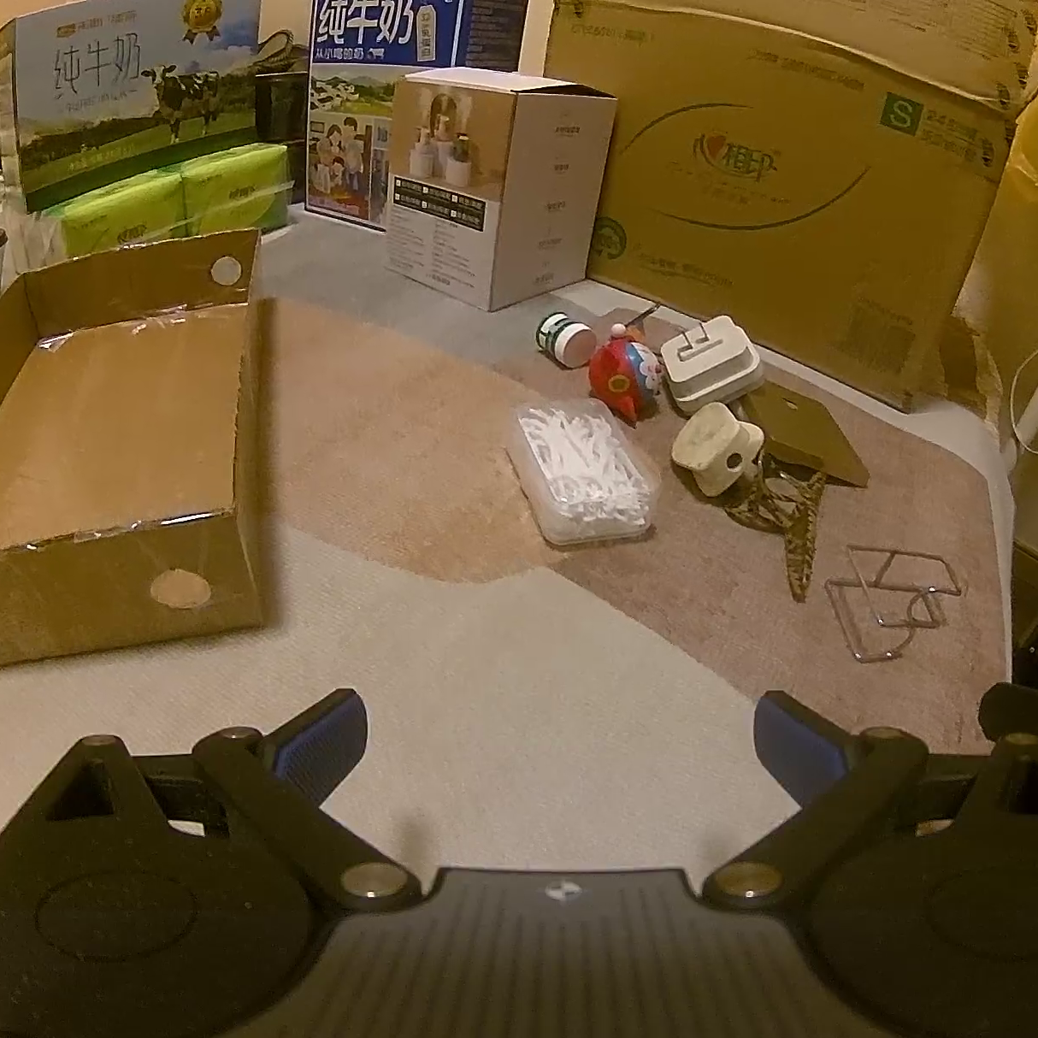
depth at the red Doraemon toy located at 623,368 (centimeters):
37.3
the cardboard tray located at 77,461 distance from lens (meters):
0.288
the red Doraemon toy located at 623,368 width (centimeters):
4.5
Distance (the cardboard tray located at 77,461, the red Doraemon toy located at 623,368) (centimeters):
33.3
